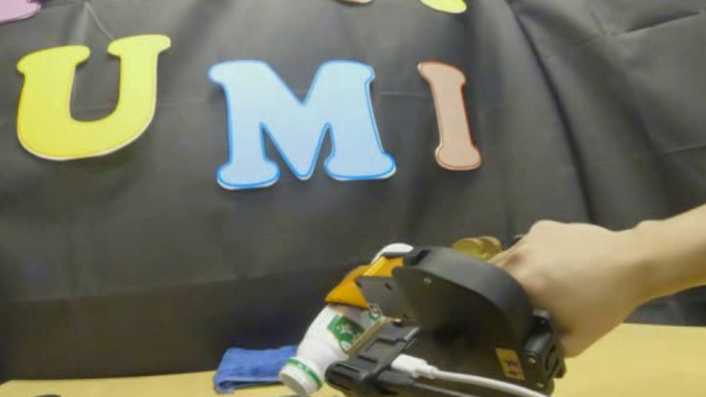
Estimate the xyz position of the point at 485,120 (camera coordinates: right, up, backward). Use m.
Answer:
(0.376, 0.254, -1.120)

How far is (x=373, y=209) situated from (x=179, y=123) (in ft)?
1.487

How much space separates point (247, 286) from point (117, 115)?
19.14 inches

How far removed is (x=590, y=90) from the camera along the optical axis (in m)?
1.014

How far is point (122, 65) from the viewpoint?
2.584ft

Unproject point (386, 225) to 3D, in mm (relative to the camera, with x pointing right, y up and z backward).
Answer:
(72, -63, -887)

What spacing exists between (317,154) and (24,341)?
0.755m

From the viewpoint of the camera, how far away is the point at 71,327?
2.055 feet

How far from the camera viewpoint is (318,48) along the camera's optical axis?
978mm

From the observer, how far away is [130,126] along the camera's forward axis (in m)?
0.751

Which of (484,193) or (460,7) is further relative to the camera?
(460,7)

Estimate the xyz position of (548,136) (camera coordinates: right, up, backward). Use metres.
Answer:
(0.553, 0.212, -1.078)

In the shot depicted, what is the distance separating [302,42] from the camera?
0.971 metres

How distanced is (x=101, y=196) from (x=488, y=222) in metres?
0.873

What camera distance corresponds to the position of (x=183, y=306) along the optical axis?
714 mm

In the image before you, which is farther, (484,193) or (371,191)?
(484,193)

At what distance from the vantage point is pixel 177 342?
0.701 metres

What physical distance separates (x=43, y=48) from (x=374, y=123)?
81.6 cm

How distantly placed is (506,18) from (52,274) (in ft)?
5.034

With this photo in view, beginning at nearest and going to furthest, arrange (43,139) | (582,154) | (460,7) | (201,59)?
(43,139) < (201,59) < (582,154) < (460,7)

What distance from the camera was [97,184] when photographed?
27.58 inches

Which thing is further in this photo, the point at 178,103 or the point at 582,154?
the point at 582,154

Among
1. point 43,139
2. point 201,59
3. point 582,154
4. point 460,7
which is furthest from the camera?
point 460,7
